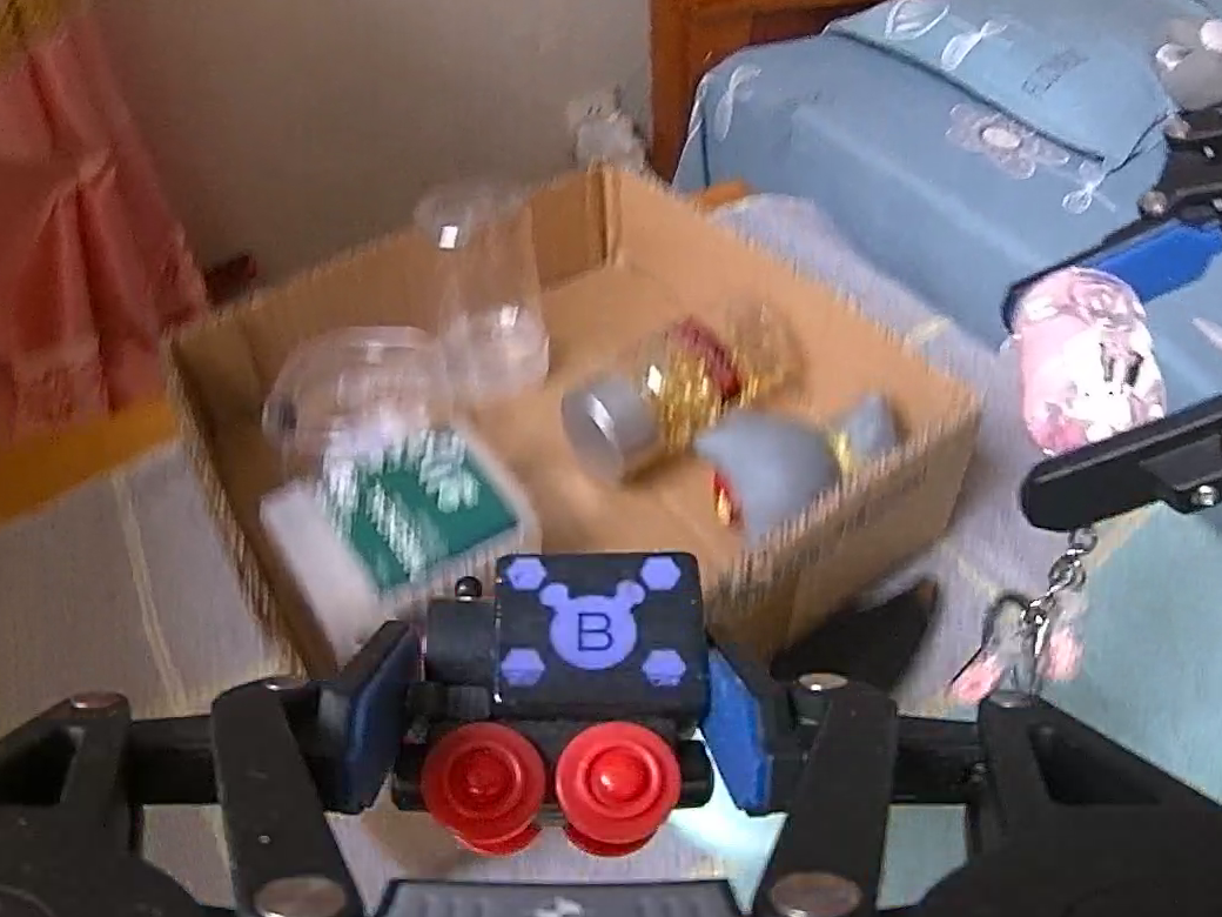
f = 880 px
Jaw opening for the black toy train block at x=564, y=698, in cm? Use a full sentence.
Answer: To fit around the black toy train block at x=564, y=698, the fingers should spread 4.5 cm.
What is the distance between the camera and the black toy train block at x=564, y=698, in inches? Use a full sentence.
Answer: In camera coordinates, the black toy train block at x=564, y=698 has a depth of 5.0 in.
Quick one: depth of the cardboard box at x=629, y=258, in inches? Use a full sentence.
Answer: In camera coordinates, the cardboard box at x=629, y=258 has a depth of 18.8 in.
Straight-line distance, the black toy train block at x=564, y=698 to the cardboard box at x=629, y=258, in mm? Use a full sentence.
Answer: distance from the black toy train block at x=564, y=698 to the cardboard box at x=629, y=258 is roughly 377 mm
